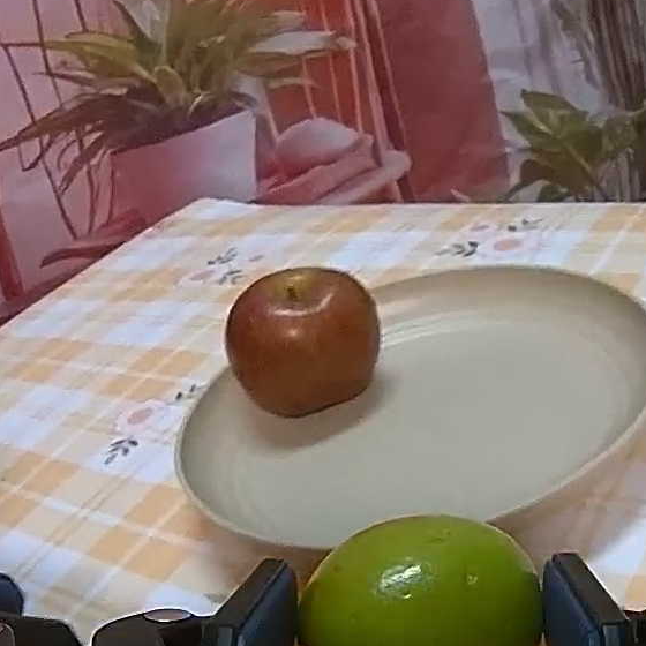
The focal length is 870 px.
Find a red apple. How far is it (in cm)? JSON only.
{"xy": [301, 335], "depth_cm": 34.9}
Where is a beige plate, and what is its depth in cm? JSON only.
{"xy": [513, 376], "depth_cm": 36.2}
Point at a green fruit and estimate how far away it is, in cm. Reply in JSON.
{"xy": [423, 616], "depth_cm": 12.5}
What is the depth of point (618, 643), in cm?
10.3
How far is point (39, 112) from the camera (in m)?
0.694
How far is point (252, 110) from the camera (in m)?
0.781
